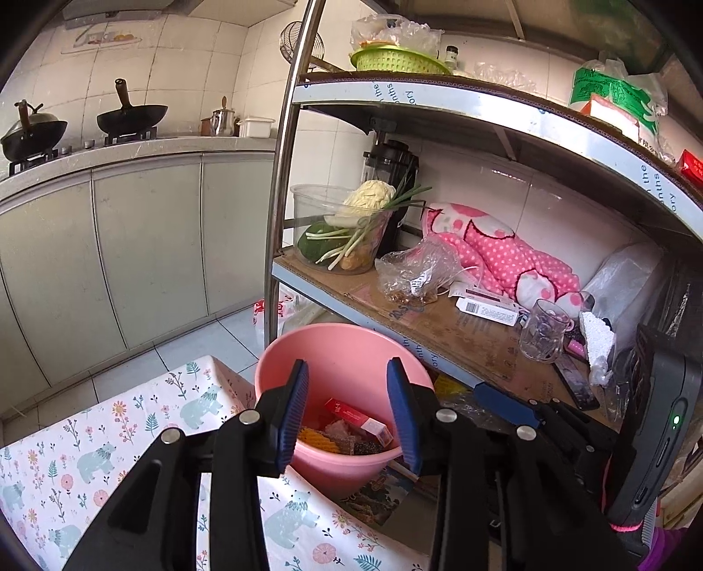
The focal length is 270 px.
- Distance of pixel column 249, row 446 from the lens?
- About 0.069 m from the camera.
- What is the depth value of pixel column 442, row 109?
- Looks like 0.291 m.
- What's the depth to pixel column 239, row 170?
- It's about 0.872 m away.
